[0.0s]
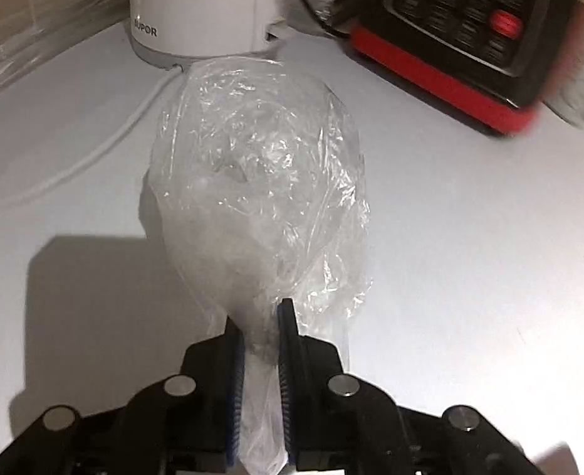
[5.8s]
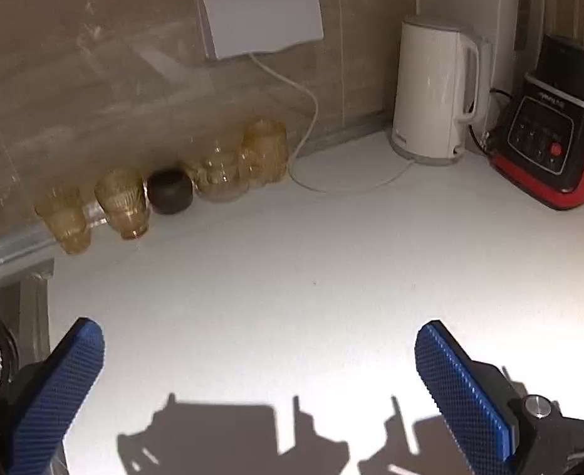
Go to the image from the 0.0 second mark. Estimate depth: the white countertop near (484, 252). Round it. roughly 23 centimeters
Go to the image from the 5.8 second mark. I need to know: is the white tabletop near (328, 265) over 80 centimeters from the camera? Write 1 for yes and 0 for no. 0
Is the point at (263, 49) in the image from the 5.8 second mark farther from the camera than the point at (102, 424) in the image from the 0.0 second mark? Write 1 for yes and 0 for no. 1
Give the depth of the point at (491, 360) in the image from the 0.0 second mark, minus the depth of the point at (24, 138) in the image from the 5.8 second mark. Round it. -26 centimeters
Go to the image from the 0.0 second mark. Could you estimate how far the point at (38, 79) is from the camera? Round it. roughly 27 centimeters
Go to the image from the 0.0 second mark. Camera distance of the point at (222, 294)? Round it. roughly 11 centimeters
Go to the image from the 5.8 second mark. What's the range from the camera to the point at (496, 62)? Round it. roughly 59 centimeters
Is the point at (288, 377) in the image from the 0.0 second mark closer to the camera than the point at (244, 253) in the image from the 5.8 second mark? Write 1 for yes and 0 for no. 1
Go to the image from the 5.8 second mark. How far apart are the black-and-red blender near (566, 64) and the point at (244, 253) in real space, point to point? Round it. roughly 60 centimeters
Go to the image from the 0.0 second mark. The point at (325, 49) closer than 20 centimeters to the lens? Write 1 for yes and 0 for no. 0
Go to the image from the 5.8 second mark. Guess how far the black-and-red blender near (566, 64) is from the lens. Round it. roughly 46 centimeters
